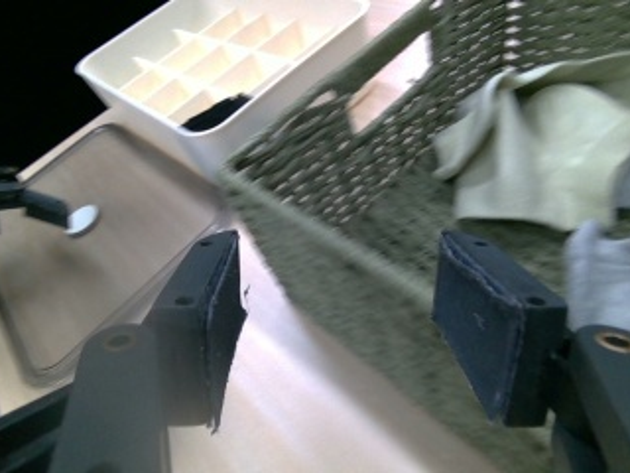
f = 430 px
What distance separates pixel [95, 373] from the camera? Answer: Roughly 6.0 cm.
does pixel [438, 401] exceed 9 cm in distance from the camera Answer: Yes.
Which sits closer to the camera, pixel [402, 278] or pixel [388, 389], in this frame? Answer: pixel [402, 278]
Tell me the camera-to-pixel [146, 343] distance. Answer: I'd say 6.6 cm.
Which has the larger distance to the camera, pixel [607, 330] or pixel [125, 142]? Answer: My answer is pixel [125, 142].
